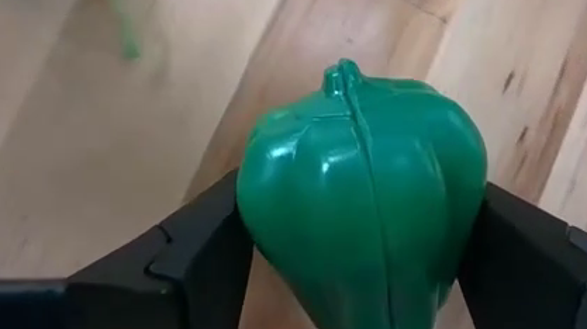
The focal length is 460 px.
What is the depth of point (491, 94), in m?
0.125
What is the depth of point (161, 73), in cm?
11.2
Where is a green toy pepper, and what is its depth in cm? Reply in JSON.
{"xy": [361, 180], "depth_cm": 7.3}
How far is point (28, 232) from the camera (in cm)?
10.6
